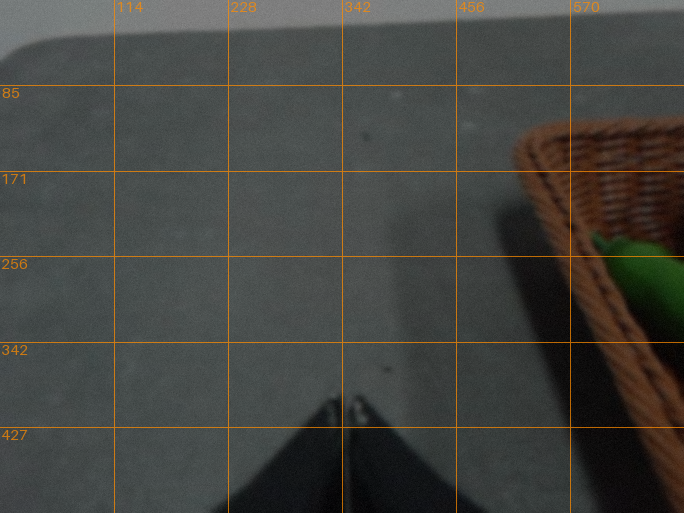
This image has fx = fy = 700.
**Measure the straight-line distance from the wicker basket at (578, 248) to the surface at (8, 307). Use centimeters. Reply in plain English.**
Straight-line distance, the wicker basket at (578, 248) to the surface at (8, 307): 27.4 centimetres.

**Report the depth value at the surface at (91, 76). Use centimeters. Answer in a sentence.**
Along the camera's viewing axis, the surface at (91, 76) is 64.2 centimetres out.

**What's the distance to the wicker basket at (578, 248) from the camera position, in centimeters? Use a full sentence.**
The distance from the camera to the wicker basket at (578, 248) comes out to 26.7 centimetres.

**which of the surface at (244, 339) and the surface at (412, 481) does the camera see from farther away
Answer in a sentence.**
Between the surface at (244, 339) and the surface at (412, 481), the more distant from the lens is the surface at (244, 339).

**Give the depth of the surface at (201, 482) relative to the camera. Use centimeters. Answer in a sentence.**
The surface at (201, 482) lies at roughly 26.0 centimetres from the camera.

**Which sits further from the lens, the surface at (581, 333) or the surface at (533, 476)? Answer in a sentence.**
Of the pair the surface at (533, 476) and the surface at (581, 333), the one farther out is the surface at (581, 333).

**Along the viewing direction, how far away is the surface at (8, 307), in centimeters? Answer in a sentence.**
As far as I can tell, the surface at (8, 307) is 35.4 centimetres from the camera.

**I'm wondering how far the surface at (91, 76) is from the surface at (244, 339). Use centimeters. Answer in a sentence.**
Going straight from the surface at (244, 339) to the surface at (91, 76) covers 41.5 centimetres.

